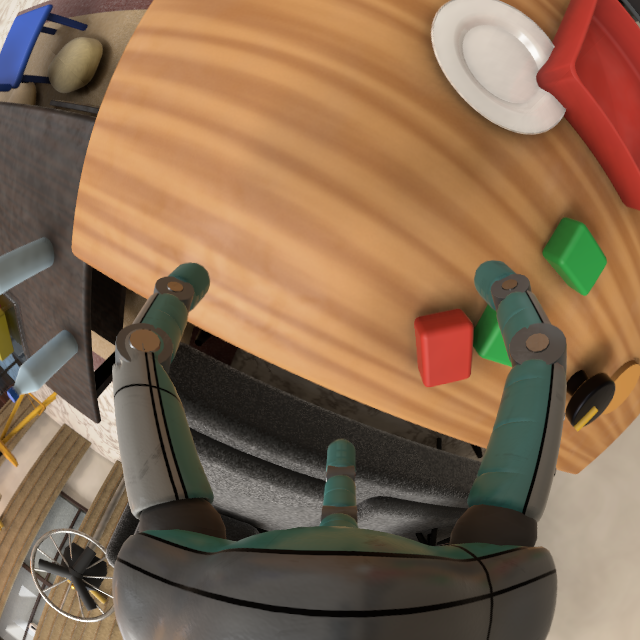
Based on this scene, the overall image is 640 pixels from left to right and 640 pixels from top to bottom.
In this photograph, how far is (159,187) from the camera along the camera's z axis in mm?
164

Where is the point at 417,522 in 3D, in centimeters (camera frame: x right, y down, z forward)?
(45.9, 95.2, 101.6)

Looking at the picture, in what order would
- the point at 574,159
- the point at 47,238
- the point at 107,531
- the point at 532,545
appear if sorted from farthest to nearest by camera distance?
the point at 107,531 → the point at 47,238 → the point at 574,159 → the point at 532,545

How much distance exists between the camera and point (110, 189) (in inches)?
6.45

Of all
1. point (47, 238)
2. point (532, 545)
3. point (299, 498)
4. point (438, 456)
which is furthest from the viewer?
point (438, 456)

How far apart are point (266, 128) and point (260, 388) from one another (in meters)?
0.97

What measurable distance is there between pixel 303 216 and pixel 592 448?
0.60m

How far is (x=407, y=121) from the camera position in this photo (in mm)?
136

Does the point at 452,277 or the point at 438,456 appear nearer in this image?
the point at 452,277

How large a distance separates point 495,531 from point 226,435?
0.94 meters

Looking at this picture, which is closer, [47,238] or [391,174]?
[391,174]

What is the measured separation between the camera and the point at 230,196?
0.549 ft

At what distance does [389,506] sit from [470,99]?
126.3 centimetres

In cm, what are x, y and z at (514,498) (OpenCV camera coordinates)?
(3.7, 3.4, 3.6)

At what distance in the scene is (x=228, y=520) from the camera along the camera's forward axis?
1030 millimetres

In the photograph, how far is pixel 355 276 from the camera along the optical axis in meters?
0.19

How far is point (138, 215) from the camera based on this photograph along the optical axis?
0.573ft

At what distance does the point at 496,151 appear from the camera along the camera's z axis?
0.448 ft

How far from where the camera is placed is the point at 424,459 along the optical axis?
110.4 cm

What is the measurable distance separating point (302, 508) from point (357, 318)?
3.563ft

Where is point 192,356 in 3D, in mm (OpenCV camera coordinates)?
(-478, 137, 966)

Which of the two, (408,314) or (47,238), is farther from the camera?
(47,238)

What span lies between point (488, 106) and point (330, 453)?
24.1 centimetres
